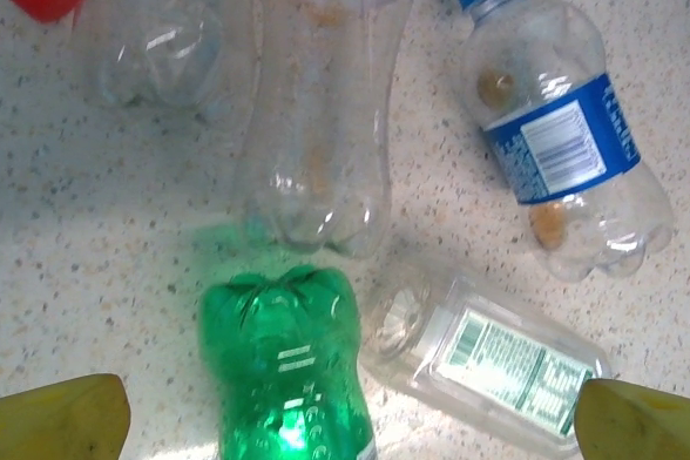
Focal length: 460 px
The green bottle at (291, 399) is not as close as the flattened pale-labelled bottle at (496, 364) to which side edge of the photo, right or left?
=> right
To find the green bottle at (291, 399) in the image after spotting the blue-labelled bottle at (555, 141), should I look left or right?
=> left
To centre the flattened pale-labelled bottle at (496, 364), which direction would be counterproductive to pan, right or left?
=> left
Ranking the objects by how close they appear to the image's bottom edge, closest first, does the blue-labelled bottle at (555, 141) rank above the flattened pale-labelled bottle at (496, 364)?
=> no
Would a sideways shift to the camera's left take the gripper toward or away from the blue-labelled bottle at (555, 141)?
=> away from
